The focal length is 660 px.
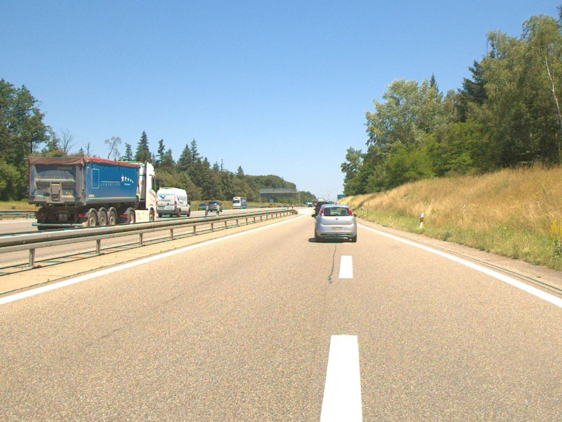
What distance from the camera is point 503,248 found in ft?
64.2

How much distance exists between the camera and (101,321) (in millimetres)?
8839

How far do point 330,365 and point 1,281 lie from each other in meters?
8.73

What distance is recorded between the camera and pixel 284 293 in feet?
37.8

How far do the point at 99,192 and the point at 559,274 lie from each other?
2298 cm

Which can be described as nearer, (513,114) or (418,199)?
(418,199)

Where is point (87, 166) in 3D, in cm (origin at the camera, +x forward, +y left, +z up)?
(3018, 862, 191)

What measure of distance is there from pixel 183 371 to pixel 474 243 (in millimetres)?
18323

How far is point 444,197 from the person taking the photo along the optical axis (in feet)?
142

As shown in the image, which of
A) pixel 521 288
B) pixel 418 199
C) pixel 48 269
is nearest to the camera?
pixel 521 288

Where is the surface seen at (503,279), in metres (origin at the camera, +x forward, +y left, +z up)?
(13.53, -4.65, -1.36)

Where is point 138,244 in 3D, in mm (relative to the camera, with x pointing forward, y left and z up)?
(24071, 5069, -1156)

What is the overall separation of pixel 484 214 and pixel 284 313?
2278cm

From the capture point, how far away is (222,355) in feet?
22.3

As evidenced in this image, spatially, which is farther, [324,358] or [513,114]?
[513,114]

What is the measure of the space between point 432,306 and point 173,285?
5.08 meters

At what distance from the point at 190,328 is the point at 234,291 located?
3606 mm

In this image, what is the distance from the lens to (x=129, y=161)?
127 feet

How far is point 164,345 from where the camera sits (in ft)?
24.1

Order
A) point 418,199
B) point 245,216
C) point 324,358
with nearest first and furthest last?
point 324,358 < point 245,216 < point 418,199

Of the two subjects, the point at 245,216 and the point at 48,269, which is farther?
the point at 245,216

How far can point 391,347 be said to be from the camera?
7133 millimetres

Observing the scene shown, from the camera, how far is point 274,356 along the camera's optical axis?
6695mm
